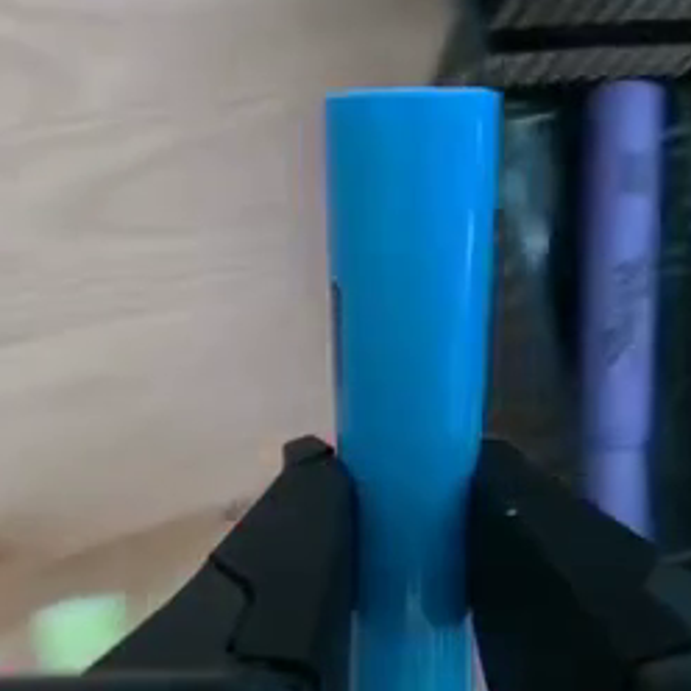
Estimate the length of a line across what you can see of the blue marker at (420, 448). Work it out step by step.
Actual span ≈ 1.4 cm
Edges: (338, 448), (477, 448)
Span in the image = 477 - 338 = 139 px
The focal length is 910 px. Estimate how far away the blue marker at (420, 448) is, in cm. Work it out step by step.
Depth = focal length · actual span / span in the image = 910 · 1.4 / 139 = 9.2 cm
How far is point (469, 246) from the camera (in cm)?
8.8
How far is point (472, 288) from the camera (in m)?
0.089
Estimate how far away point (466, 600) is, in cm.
9.0
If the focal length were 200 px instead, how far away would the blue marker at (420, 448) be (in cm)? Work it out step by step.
Depth = focal length · actual span / span in the image = 200 · 1.4 / 139 = 2.0 cm
